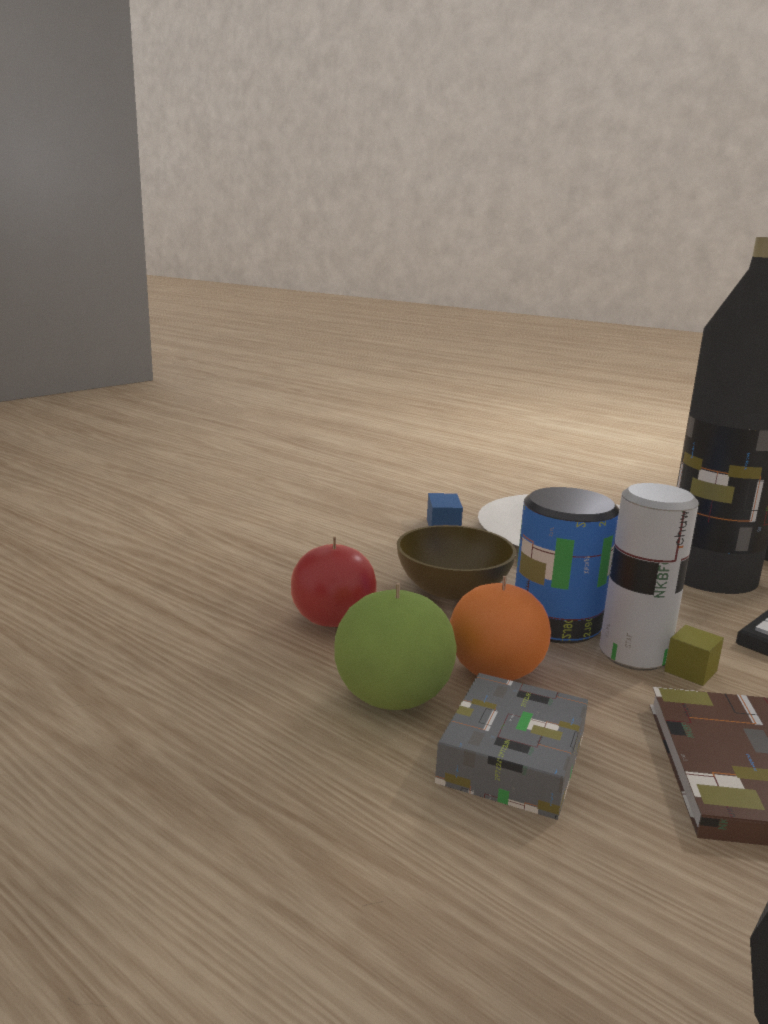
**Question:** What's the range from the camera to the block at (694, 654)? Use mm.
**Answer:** 570 mm.

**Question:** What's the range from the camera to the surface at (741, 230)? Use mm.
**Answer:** 2661 mm.

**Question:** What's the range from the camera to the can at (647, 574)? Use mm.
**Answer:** 561 mm.

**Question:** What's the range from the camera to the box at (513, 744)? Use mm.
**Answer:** 451 mm.

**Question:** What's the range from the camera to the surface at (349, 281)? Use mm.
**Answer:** 3769 mm.

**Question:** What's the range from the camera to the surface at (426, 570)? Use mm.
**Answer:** 660 mm.

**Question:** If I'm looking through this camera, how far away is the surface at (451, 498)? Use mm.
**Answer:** 859 mm.

